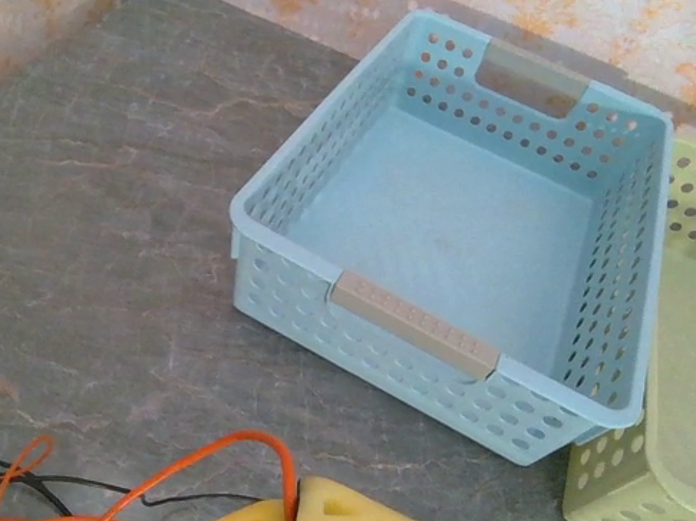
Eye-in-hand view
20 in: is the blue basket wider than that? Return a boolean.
False

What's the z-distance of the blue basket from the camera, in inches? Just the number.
16.7

